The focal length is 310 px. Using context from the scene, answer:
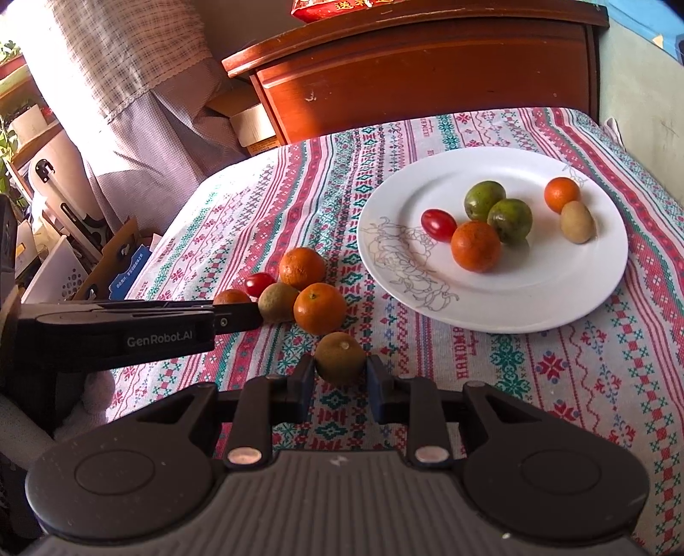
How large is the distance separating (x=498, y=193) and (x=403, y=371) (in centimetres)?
13.7

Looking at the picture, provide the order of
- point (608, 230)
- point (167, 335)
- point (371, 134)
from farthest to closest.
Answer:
point (371, 134)
point (608, 230)
point (167, 335)

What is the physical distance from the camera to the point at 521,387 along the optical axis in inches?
5.16

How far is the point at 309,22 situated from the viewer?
442mm

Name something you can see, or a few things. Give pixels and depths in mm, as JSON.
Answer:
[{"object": "brownish-green fruit", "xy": [341, 358], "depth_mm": 136}]

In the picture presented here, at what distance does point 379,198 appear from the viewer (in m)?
0.250

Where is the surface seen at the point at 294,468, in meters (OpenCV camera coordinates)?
(-0.008, 0.034, 0.053)

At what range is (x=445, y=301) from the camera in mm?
168

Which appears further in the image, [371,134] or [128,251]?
[128,251]

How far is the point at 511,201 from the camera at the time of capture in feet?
0.579

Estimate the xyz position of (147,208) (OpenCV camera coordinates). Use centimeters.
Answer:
(-39.1, -16.3, 55.8)

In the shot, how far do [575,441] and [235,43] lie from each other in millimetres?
924

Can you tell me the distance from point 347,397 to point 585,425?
0.124 m

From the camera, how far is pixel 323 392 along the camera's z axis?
166 millimetres

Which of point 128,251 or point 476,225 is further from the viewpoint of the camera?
point 128,251

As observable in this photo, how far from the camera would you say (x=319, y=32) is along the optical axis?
0.272 meters

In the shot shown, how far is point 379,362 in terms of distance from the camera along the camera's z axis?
12.3cm
